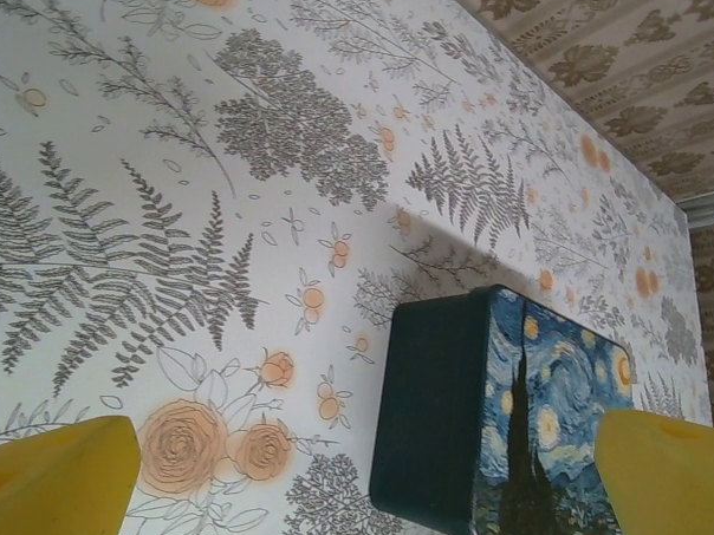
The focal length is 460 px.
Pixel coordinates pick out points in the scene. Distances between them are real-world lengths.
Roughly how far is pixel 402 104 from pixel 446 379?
203mm

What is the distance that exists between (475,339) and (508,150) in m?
0.250

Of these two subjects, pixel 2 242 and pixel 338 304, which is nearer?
pixel 2 242

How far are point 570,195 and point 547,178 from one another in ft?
0.151

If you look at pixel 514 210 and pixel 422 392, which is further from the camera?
pixel 514 210

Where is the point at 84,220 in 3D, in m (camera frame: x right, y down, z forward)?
(-0.115, -0.020, 0.193)

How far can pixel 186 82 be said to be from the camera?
0.232 metres

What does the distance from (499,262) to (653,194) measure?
16.92 inches

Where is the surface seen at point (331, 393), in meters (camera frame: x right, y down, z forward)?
(-0.014, 0.070, 0.256)

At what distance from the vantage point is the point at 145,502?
0.621ft

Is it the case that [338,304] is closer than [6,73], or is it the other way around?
[6,73]

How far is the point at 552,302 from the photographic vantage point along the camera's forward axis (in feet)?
1.391

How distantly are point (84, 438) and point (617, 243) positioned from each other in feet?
1.941

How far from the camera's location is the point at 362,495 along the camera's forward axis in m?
0.257

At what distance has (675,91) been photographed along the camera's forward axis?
21.27 inches

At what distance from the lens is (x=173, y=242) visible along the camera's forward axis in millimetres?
215

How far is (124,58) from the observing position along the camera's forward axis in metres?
0.215

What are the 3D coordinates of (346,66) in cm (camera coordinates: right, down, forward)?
(-0.7, -13.5, 30.7)

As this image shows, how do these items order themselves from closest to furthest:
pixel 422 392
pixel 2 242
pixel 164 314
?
pixel 2 242
pixel 164 314
pixel 422 392

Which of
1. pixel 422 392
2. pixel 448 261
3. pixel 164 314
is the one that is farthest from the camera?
pixel 448 261

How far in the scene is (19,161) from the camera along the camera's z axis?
0.182 m

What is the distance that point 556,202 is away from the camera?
46.3cm

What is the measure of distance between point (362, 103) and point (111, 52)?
0.506 feet
